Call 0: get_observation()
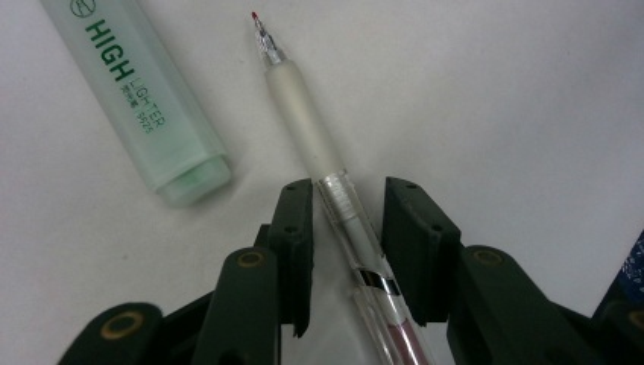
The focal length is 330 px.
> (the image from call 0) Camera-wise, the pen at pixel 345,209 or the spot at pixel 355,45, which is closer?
That would be the pen at pixel 345,209.
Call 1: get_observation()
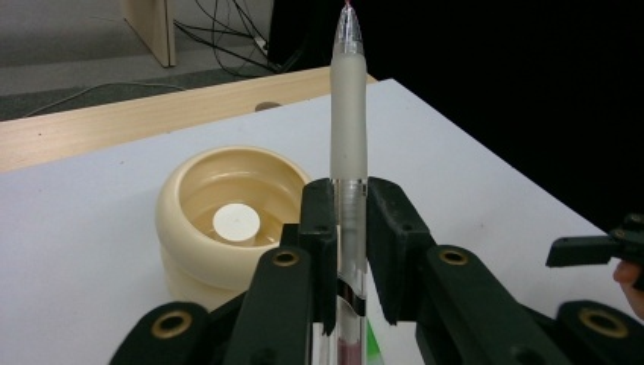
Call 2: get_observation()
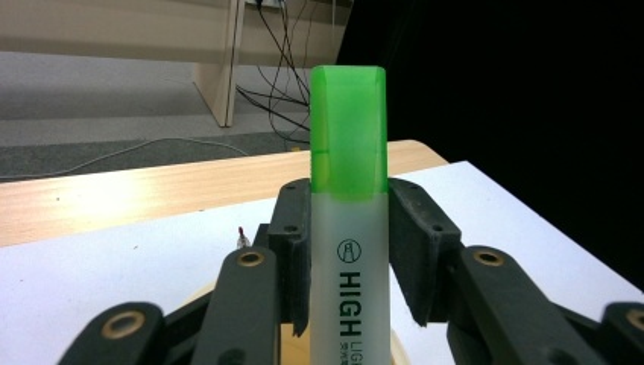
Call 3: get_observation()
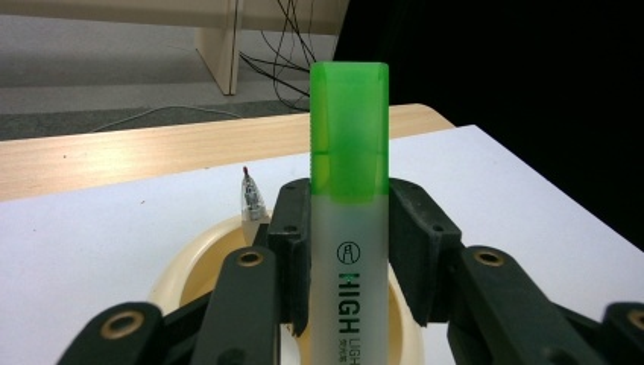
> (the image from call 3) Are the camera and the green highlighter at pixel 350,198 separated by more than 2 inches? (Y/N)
Y
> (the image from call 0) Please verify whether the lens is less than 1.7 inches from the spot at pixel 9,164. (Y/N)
N
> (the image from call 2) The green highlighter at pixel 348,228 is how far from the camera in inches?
It's 3.3 inches away.
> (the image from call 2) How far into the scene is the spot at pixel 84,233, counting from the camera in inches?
Its depth is about 9.7 inches.
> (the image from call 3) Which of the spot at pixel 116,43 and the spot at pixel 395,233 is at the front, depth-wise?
I'd say the spot at pixel 395,233.
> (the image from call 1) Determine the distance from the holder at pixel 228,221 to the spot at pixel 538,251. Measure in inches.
Best guess: 14.1 inches.
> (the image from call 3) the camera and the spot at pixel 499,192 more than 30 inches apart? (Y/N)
N
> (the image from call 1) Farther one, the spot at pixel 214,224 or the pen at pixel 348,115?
the spot at pixel 214,224
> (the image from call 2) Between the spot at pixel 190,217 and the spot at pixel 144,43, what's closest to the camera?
Pretty sure it's the spot at pixel 190,217.
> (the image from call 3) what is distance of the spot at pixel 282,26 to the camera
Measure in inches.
I'd say 59.9 inches.
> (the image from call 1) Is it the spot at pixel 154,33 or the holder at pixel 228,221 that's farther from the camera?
It's the spot at pixel 154,33.
